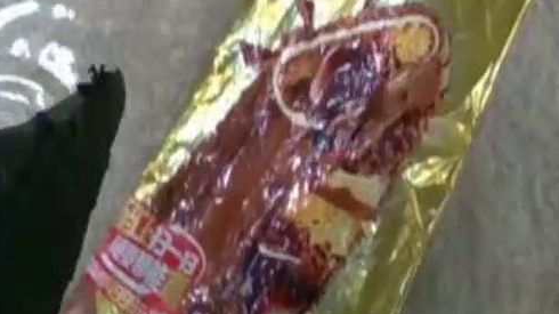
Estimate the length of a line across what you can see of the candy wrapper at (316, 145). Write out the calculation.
Real size: about 7.3 cm
Edge pixels: (200, 84), (439, 211)
Size in the image = sqrt((439 - 200)^2 + (211 - 84)^2) = 271 px
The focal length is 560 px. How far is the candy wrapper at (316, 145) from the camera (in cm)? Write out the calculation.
Depth = focal length * real size / size in the image = 560 * 7.3 / 271 = 15.1 cm
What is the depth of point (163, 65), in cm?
17.1
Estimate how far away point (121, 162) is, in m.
0.165
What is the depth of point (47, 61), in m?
0.172
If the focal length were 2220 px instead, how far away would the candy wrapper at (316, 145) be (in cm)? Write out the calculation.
Depth = focal length * real size / size in the image = 2220 * 7.3 / 271 = 59.8 cm
